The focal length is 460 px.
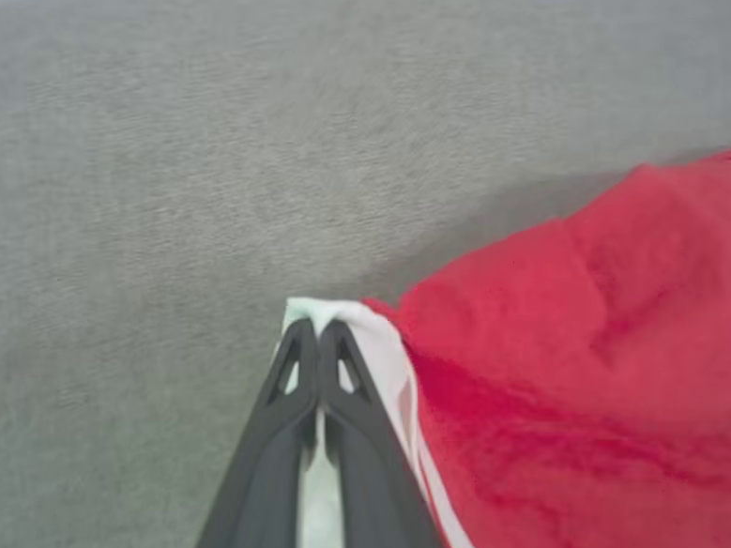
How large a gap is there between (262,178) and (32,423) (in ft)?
0.46

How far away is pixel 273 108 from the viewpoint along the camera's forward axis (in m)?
0.23

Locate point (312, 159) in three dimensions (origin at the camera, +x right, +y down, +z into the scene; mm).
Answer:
(-26, -56, 220)

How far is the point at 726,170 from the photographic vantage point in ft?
0.69

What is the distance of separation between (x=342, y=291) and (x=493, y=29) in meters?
0.18

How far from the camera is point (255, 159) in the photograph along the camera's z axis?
21.6 cm

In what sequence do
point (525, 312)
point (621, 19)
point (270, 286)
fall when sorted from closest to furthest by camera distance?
point (525, 312) → point (270, 286) → point (621, 19)

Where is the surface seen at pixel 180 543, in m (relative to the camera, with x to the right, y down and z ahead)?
(-0.071, 0.104, 0.174)

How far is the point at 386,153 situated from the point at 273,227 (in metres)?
0.07

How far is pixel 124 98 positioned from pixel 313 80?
9.7 cm

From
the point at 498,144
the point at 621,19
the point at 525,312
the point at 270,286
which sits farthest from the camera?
the point at 621,19

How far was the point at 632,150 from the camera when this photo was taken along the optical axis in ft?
0.82

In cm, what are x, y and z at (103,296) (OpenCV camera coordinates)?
(-11.3, 1.0, 18.9)

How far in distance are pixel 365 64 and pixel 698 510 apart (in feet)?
0.79

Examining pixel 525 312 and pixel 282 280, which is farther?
pixel 282 280

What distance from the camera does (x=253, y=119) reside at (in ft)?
0.73

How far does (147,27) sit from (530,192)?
0.719ft

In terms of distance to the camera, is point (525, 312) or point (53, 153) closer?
point (525, 312)

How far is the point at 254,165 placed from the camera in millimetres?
215

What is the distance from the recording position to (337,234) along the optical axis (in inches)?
8.33

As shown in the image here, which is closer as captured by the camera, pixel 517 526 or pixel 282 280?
pixel 517 526

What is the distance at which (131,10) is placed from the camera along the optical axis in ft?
0.77

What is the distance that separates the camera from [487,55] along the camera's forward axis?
0.26 metres
